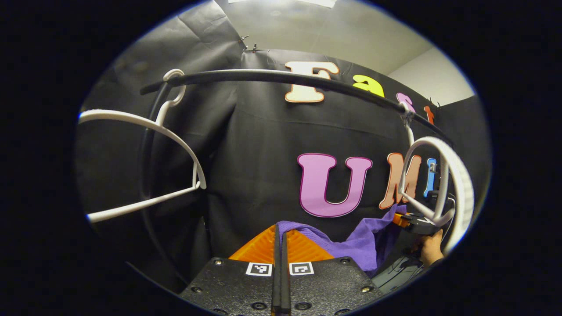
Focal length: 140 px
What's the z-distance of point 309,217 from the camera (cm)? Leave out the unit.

48.4

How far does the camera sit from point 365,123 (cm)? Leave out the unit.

50.5

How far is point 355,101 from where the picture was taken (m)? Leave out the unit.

0.526

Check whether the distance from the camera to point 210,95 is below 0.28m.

no

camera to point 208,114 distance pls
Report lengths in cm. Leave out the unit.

37.4

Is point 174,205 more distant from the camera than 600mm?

no

